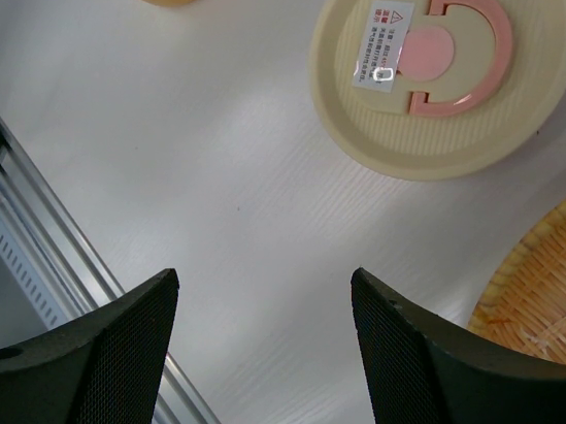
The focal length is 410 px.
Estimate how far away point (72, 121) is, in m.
0.394
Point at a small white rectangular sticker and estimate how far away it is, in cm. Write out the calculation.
Location: (390, 19)
Edges: (371, 89), (394, 1)
Apparent span = √((394 - 371)² + (89 - 1)²) = 91 px
Actual span ≈ 4.0 cm
Distance = focal length × actual span / apparent span = 410 × 4.0 / 91 = 18.0 cm
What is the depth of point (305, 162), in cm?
28.6
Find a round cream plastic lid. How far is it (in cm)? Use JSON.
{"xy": [401, 144], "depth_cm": 19.5}
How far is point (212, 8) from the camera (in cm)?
30.3
